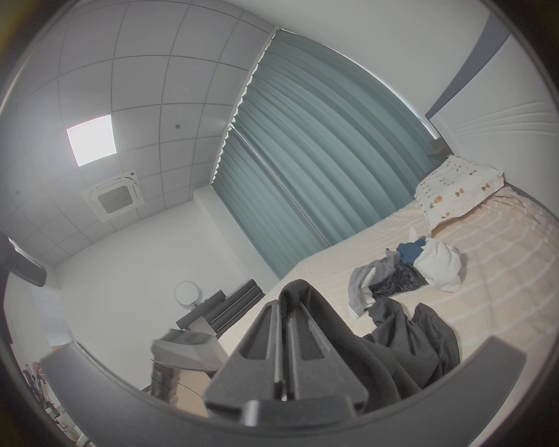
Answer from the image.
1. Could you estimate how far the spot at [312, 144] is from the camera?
around 1.63 metres
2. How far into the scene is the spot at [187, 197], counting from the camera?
around 3.25 metres
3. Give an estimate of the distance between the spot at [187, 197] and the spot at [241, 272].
around 2.18 metres
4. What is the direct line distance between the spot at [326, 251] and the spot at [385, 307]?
around 1.24 metres
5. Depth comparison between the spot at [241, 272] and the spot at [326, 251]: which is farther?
the spot at [241, 272]
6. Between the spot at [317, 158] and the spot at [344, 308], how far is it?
around 1.59 metres
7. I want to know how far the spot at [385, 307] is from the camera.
around 0.38 metres
